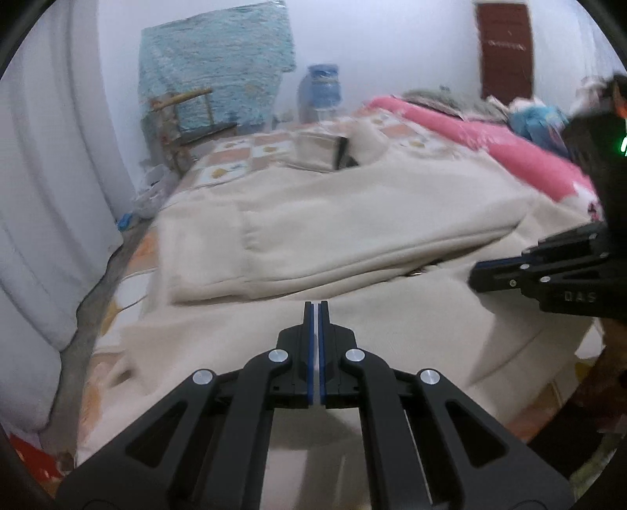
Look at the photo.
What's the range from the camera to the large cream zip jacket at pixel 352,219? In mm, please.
Approximately 226 millimeters
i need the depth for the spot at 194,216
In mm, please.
Approximately 244 millimeters
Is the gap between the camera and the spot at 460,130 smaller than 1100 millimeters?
Yes
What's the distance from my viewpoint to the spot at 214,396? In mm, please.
Approximately 62 millimeters
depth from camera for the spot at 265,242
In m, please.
Approximately 0.193 meters
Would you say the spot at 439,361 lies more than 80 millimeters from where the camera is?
Yes
